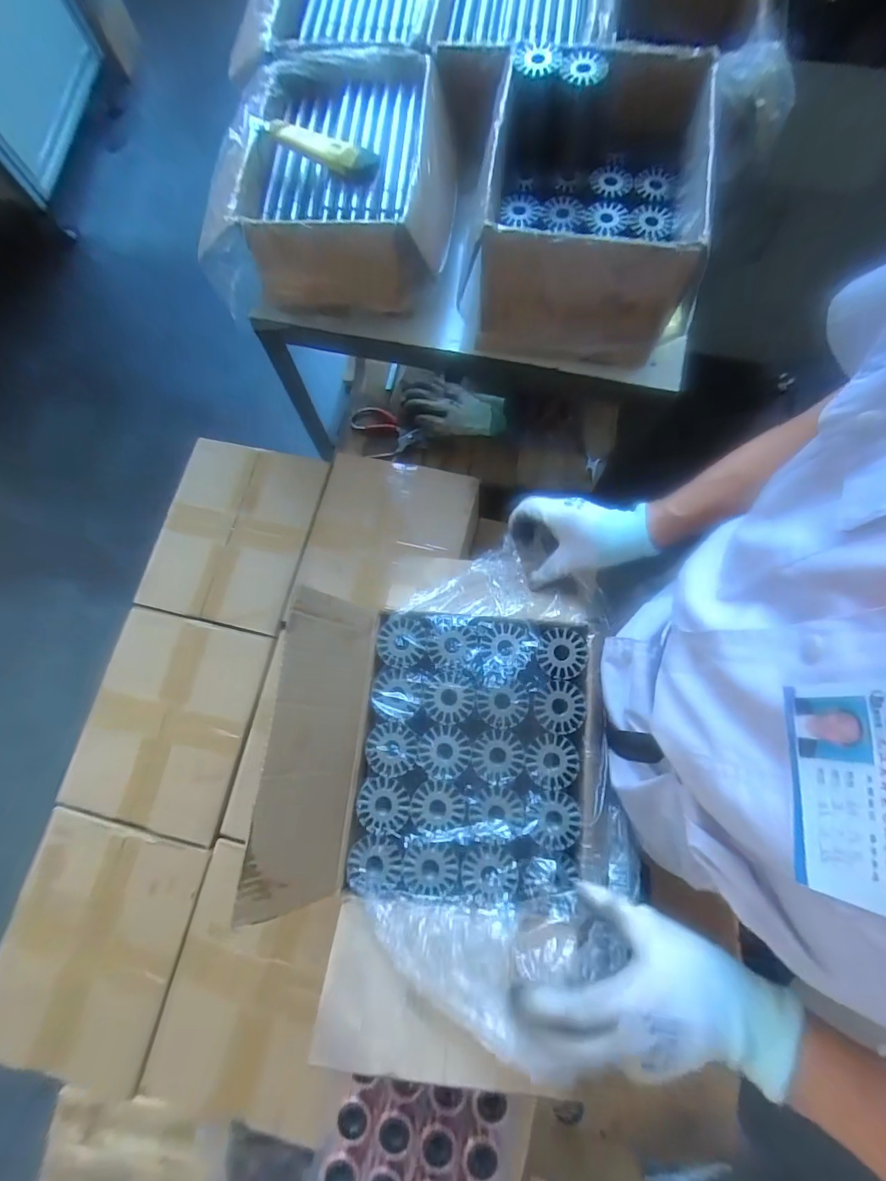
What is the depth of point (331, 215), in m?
0.556
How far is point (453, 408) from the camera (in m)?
0.899
